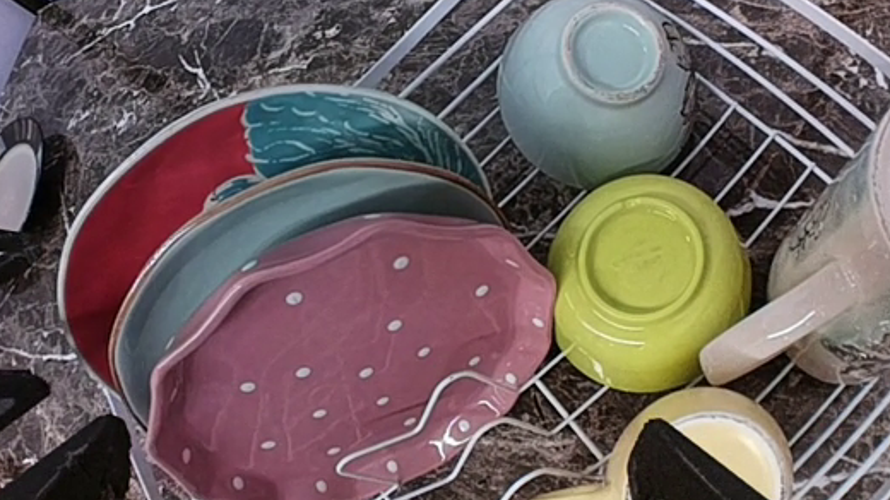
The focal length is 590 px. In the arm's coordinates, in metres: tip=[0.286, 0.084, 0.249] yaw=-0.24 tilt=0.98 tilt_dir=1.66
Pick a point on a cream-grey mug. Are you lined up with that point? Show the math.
Cream-grey mug: at (875, 249)
Going straight down, the gripper lands at: (574, 433)
Error right in the image ≈ 0.122 m
Error up in the image ≈ 0.040 m
Image right, in the arm's axes = (cos(yaw), sin(yaw)) = (cos(-0.24), sin(-0.24)) = (0.971, -0.238)
Image up, in the arm's axes = (-sin(yaw), cos(yaw)) = (0.238, 0.971)
Move = error right · image right + error up · image up = 0.122 · (0.971, -0.238) + 0.040 · (0.238, 0.971) = (0.128, 0.010) m
Target = tip + move = (0.286, 0.084) + (0.128, 0.010) = (0.414, 0.094) m
Length of the move = √(0.128² + 0.010²) = 0.128 m
Lined up (within 0.02 m)? 0.128 ≥ 0.02, so no
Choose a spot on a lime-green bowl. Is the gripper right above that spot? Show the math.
Lime-green bowl: at (651, 281)
Going straight down, the gripper lands at: (574, 433)
Error right in the image ≈ 0.050 m
Error up in the image ≈ 0.064 m
Image right, in the arm's axes = (cos(yaw), sin(yaw)) = (cos(-0.24), sin(-0.24)) = (0.971, -0.238)
Image up, in the arm's axes = (-sin(yaw), cos(yaw)) = (0.238, 0.971)
Move = error right · image right + error up · image up = 0.050 · (0.971, -0.238) + 0.064 · (0.238, 0.971) = (0.064, 0.050) m
Target = tip + move = (0.286, 0.084) + (0.064, 0.050) = (0.350, 0.134) m
Length of the move = √(0.064² + 0.050²) = 0.081 m
Lined up (within 0.02 m)? 0.081 ≥ 0.02, so no
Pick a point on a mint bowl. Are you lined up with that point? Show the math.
Mint bowl: at (593, 86)
Going straight down, the gripper lands at: (574, 433)
Error right in the image ≈ 0.039 m
Error up in the image ≈ 0.156 m
Image right, in the arm's axes = (cos(yaw), sin(yaw)) = (cos(-0.24), sin(-0.24)) = (0.971, -0.238)
Image up, in the arm's axes = (-sin(yaw), cos(yaw)) = (0.238, 0.971)
Move = error right · image right + error up · image up = 0.039 · (0.971, -0.238) + 0.156 · (0.238, 0.971) = (0.075, 0.142) m
Target = tip + move = (0.286, 0.084) + (0.075, 0.142) = (0.361, 0.226) m
Length of the move = √(0.075² + 0.142²) = 0.161 m
Lined up (within 0.02 m)? 0.161 ≥ 0.02, so no
